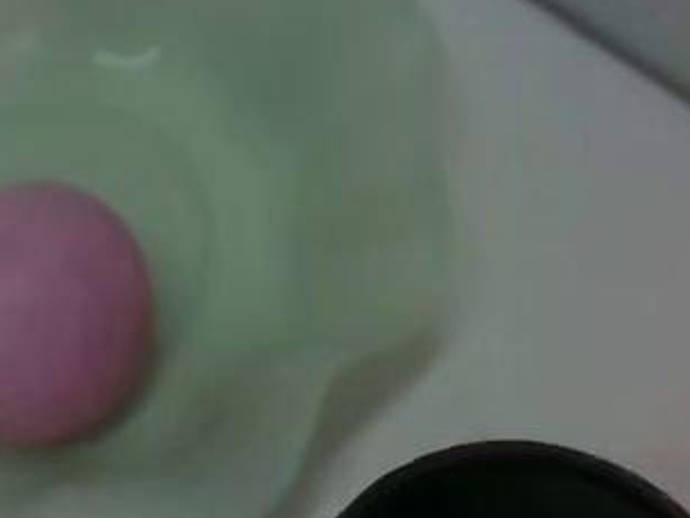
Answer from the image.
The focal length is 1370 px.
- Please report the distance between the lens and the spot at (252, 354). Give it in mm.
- 360 mm
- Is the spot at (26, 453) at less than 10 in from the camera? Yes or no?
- No
